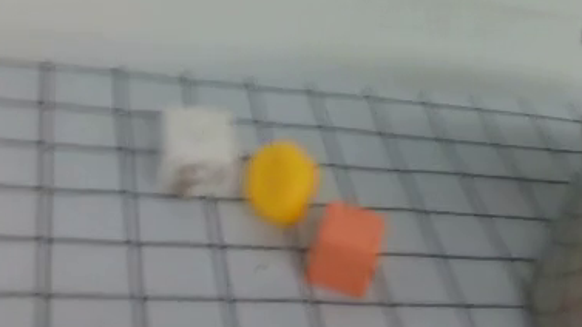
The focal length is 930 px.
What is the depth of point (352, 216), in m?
0.553
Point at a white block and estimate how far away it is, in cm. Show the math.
Location: (198, 134)
Opposite edges: (162, 151), (236, 151)
Size in pixels = 236 − 162 = 74 px
Actual size ≈ 4.6 cm
Distance = focal length × actual size / size in pixels = 930 × 4.6 / 74 = 57.8 cm
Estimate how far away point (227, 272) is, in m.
0.532
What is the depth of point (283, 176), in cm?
57.1
